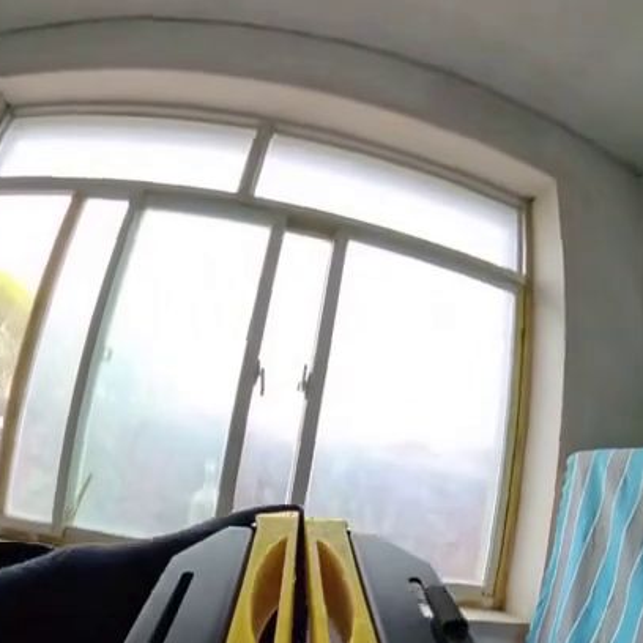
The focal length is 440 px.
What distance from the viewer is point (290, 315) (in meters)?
1.88

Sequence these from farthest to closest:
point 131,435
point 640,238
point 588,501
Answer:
point 640,238, point 131,435, point 588,501

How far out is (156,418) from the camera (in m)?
1.65

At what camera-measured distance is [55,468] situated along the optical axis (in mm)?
1527

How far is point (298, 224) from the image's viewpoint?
2.03 m

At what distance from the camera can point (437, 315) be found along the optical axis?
78.10 inches

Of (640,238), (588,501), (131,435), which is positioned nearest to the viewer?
(588,501)

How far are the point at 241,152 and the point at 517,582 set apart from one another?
2.24m

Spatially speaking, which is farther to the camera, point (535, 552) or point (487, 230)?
point (487, 230)

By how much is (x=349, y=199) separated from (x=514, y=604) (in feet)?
6.19

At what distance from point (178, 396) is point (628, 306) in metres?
2.01

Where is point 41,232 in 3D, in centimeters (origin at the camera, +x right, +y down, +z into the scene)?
(-125.5, -51.2, 189.8)

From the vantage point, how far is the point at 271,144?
215.9cm

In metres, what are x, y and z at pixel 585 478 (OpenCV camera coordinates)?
(0.926, 0.464, 1.327)

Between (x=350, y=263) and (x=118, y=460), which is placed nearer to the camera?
(x=118, y=460)

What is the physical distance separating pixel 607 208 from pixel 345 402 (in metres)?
1.66

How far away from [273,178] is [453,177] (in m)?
0.85

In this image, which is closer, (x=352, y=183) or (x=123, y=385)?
(x=123, y=385)

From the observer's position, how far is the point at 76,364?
66.64 inches

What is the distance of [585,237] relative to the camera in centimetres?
193.8

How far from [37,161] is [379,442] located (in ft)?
7.03

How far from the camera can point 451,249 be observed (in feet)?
6.86

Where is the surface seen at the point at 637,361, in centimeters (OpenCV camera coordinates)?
(140.6, 5.7, 175.3)
